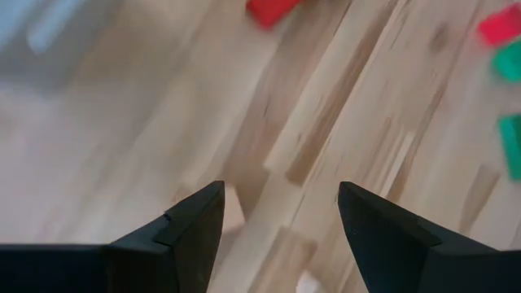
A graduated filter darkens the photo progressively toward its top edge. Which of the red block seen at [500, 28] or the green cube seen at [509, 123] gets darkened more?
the red block

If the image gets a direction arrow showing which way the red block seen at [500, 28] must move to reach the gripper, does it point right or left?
left

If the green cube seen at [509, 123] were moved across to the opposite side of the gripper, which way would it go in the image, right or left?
left

